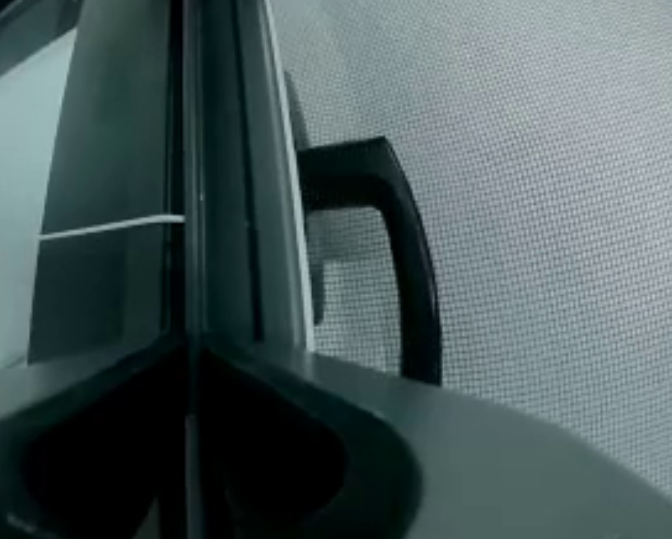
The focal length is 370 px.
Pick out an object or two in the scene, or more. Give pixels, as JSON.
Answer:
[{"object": "thin white pull cord", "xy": [149, 221]}]

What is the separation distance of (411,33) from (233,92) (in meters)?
0.123

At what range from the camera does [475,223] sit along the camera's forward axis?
17.6 centimetres

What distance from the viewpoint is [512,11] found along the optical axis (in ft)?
0.582

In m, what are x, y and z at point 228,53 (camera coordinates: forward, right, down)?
(0.120, -0.036, -0.080)

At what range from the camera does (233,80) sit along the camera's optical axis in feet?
0.396

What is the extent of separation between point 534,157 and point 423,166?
0.052 meters

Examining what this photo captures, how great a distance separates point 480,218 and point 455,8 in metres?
0.116

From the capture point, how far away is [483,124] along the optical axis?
0.585 ft

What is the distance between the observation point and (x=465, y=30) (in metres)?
0.182

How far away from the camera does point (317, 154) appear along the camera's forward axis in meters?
0.159

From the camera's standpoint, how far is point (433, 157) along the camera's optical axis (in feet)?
0.595

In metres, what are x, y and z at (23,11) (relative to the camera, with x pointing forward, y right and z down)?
(0.339, -0.464, -0.384)

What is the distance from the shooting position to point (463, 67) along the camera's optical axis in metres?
0.182
